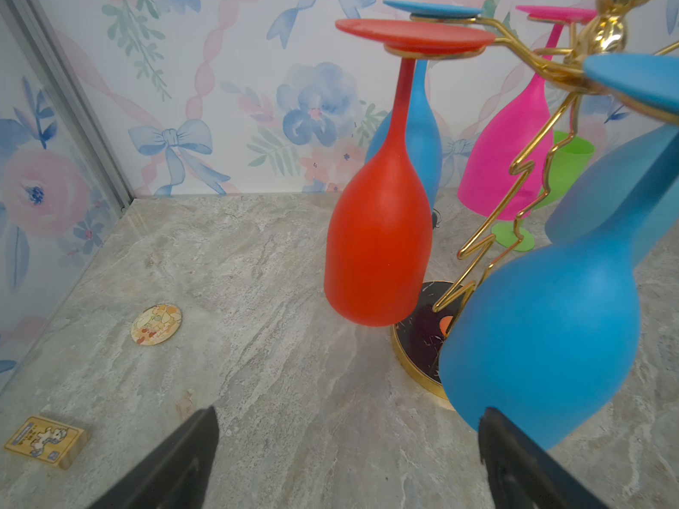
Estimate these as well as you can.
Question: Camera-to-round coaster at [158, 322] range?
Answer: Roughly 370 mm

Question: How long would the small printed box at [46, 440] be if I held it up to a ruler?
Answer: Roughly 63 mm

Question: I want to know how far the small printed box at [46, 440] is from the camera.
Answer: Roughly 271 mm

